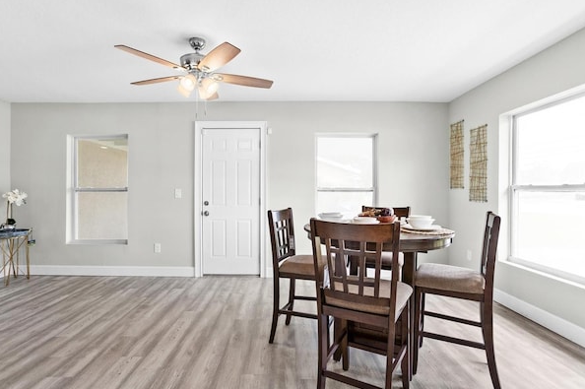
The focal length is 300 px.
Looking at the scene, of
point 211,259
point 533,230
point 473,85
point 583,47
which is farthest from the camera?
point 211,259

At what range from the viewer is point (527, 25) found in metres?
2.27

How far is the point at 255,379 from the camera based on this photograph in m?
1.87

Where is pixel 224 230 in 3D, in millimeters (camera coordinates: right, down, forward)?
(-956, 511, 4256)

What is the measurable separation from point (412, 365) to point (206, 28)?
2789 mm

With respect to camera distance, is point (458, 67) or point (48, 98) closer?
point (458, 67)

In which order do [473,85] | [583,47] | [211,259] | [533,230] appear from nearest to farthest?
[583,47] → [533,230] → [473,85] → [211,259]

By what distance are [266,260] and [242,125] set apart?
6.23 feet

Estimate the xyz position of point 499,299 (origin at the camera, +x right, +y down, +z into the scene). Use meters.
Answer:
(2.20, 1.12, 3.19)

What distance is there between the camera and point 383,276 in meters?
3.98

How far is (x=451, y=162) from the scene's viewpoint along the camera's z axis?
4.16 m

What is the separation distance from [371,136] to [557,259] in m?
2.51

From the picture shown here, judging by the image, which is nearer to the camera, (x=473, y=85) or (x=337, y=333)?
(x=337, y=333)

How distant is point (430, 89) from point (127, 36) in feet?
10.6

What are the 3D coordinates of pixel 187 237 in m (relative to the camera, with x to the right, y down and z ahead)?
(-1.47, 0.61, 4.26)

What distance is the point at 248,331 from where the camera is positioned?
253cm

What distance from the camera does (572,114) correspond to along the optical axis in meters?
2.54

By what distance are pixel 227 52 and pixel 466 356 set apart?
8.83 feet

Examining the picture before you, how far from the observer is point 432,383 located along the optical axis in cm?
184

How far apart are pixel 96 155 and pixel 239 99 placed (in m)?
2.29

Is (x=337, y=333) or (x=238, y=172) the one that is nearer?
(x=337, y=333)

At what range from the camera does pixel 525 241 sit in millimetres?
3053

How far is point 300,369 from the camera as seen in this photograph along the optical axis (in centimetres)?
198
